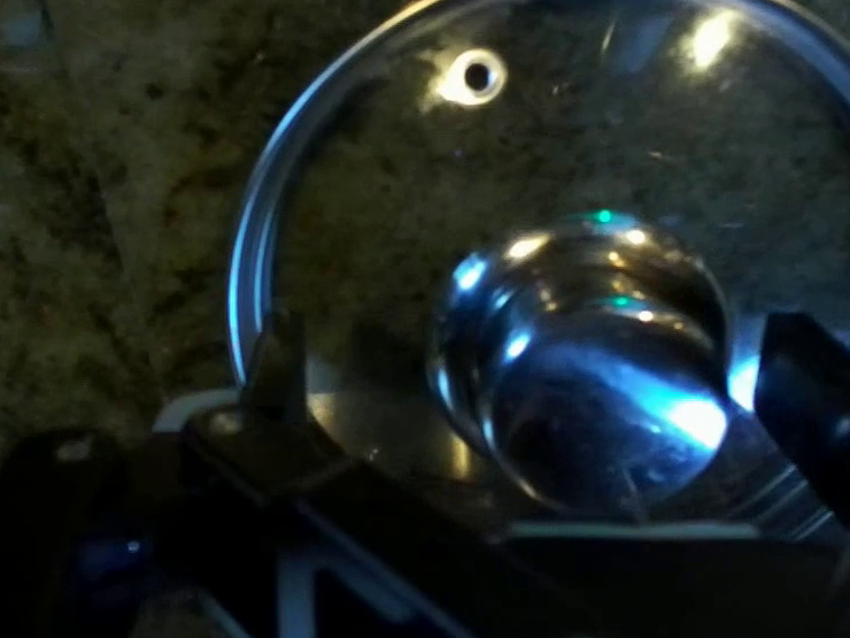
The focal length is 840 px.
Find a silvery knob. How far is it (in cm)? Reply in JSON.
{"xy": [604, 398], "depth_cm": 14.6}
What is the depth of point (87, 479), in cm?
10.2
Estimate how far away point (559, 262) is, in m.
0.158
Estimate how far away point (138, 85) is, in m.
0.182
